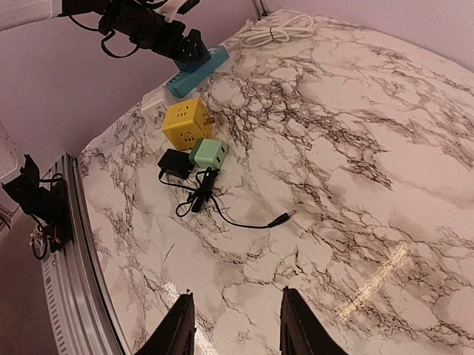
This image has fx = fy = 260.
Which sideways direction, as seen in the image, moves the gripper away from the yellow cube socket at pixel (188, 121)?
(A) right (B) left
A

Quick check: is the hand left or right of the small green cube socket at pixel (209, 151) in the frame?
(A) left (B) right
B

fingertips past the small green cube socket at pixel (209, 151) after moving the gripper 60 cm forward?
(A) No (B) Yes
B

